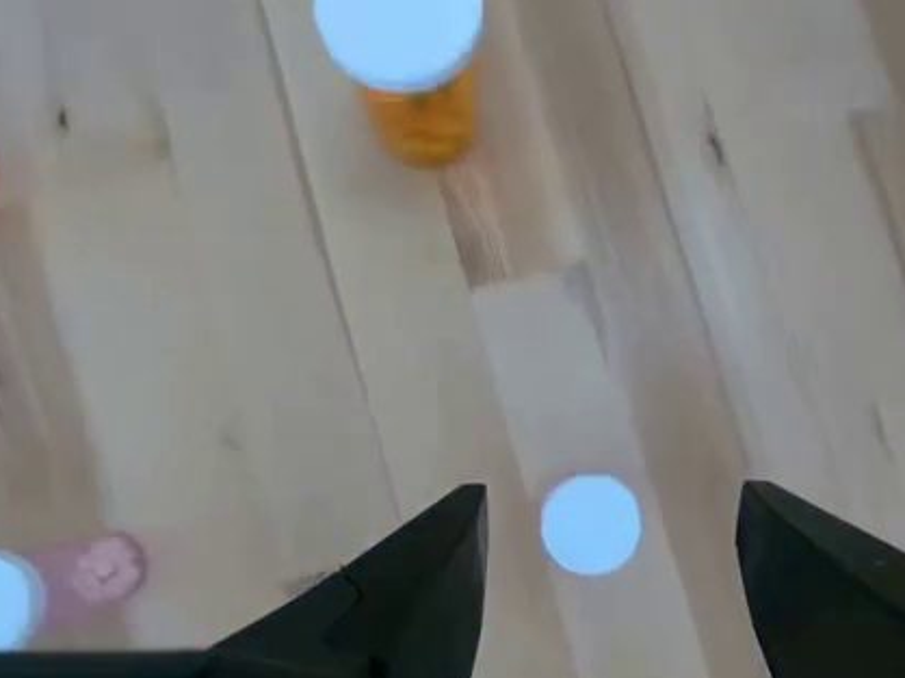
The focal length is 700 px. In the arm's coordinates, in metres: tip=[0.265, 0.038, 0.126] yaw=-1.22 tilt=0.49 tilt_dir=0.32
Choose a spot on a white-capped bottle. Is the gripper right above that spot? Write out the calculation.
White-capped bottle: pixel (592, 527)
Going straight down, the gripper lands at: (586, 506)
Gap right in the picture ≈ 0.001 m
Gap up in the picture ≈ -0.006 m
Picture right, in the arm's axes = (cos(yaw), sin(yaw)) = (cos(-1.22), sin(-1.22)) = (0.344, -0.939)
Picture up, in the arm's axes = (-sin(yaw), cos(yaw)) = (0.939, 0.344)
Move = gap right × picture right + gap up × picture up = 0.001 × (0.344, -0.939) + (-0.006) × (0.939, 0.344) = (-0.005, -0.003) m
Goal = tip + move = (0.265, 0.038) + (-0.005, -0.003) = (0.260, 0.035) m
Distance to move = √((-0.005)² + (-0.003)²) = 0.006 m
Lined up (within 0.02 m)? 0.006 < 0.02, so yes
